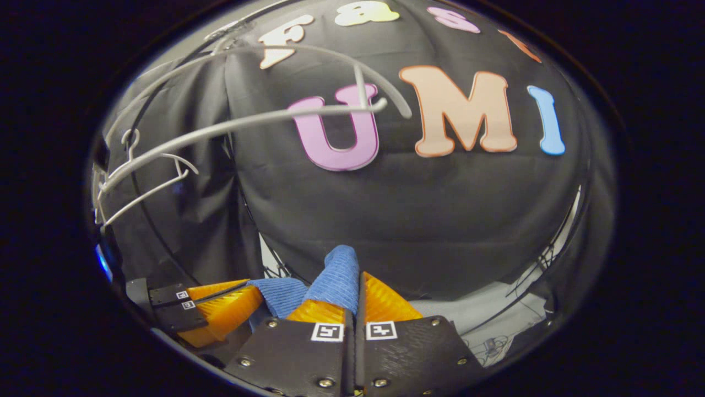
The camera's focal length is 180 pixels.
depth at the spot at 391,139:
18.5 in
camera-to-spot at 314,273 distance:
34.7 in
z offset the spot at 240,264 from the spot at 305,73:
9.3 in
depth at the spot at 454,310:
31.8 in
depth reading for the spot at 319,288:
4.1 in
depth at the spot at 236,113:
21.1 in
